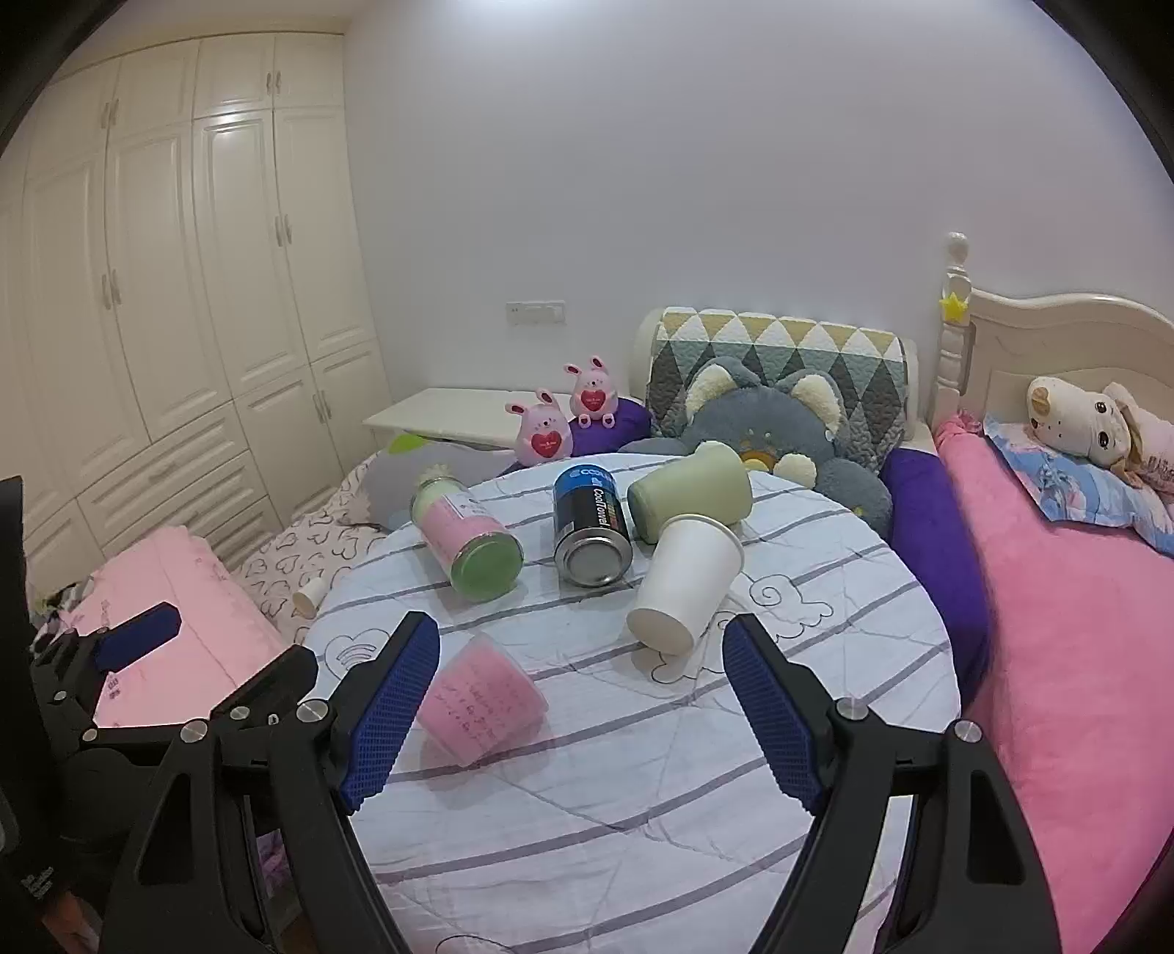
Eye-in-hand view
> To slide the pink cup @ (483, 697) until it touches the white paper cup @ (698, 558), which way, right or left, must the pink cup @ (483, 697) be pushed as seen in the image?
right
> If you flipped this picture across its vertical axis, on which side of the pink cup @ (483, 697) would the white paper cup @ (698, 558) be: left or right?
left
